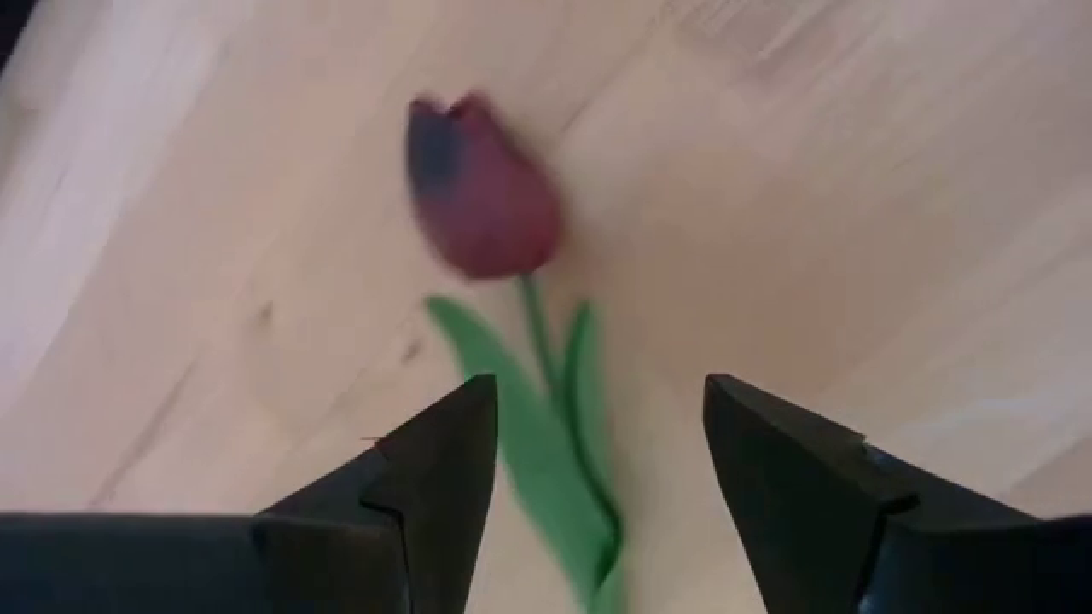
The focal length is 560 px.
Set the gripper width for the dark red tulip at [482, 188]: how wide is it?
approximately 0.033 metres
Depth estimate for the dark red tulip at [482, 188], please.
approximately 0.122 metres
